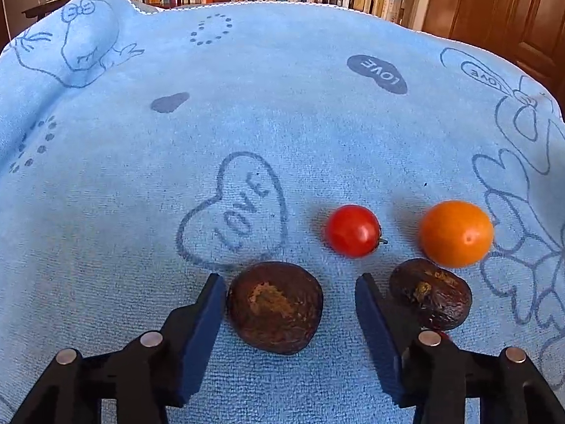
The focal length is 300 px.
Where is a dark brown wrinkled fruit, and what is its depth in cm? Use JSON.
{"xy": [276, 301], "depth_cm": 11.2}
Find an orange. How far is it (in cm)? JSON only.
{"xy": [456, 232], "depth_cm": 13.5}
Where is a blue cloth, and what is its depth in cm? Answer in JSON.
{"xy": [131, 152], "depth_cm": 18.0}
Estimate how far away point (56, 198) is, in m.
0.15
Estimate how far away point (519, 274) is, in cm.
14.9
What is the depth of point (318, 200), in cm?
17.2
